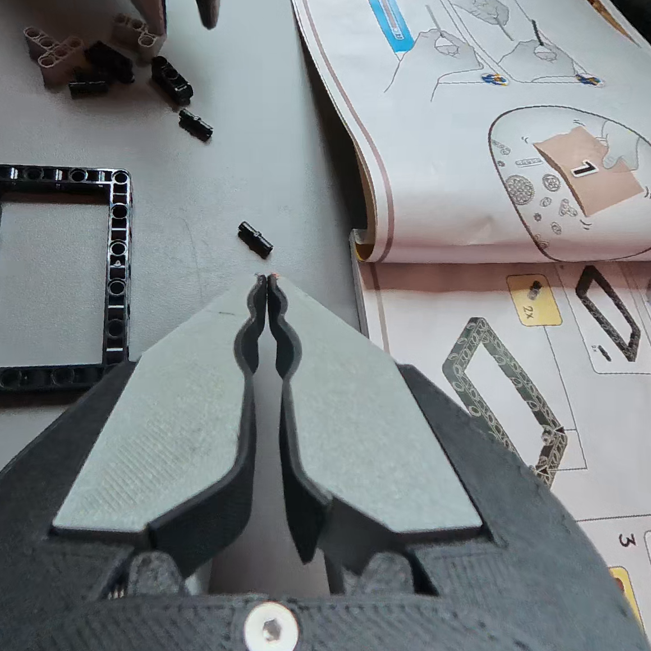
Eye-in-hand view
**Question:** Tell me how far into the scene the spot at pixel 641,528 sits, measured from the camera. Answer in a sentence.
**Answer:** The spot at pixel 641,528 sits about 181mm away.

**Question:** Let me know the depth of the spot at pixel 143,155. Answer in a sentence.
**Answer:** I'd say 185mm.

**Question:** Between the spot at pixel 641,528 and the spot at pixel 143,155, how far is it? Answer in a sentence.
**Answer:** My estimate is 240mm.

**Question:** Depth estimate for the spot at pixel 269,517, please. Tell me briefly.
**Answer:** Close to 148mm.

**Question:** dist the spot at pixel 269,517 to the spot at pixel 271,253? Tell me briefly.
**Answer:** ~100mm

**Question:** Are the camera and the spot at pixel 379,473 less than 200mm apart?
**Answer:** Yes.

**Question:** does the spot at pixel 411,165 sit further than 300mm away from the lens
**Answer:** No.

